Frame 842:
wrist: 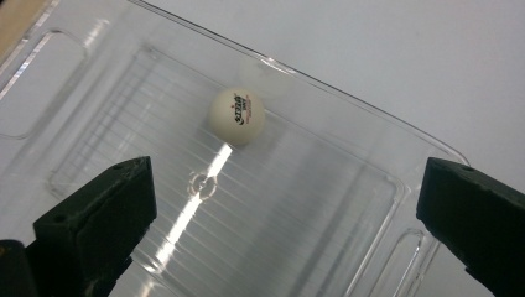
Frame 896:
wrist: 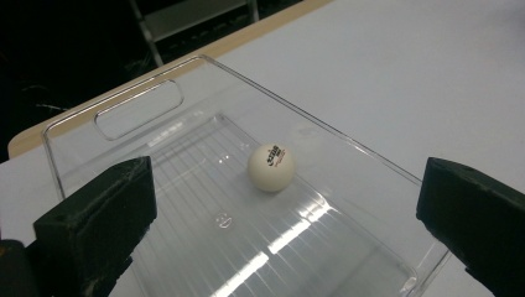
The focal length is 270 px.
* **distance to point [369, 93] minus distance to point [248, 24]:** -71.6 in.
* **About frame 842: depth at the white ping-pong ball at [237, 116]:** 6.9 in.
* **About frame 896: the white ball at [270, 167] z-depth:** 8.6 in.
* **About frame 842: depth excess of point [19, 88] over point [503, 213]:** 7.9 in.
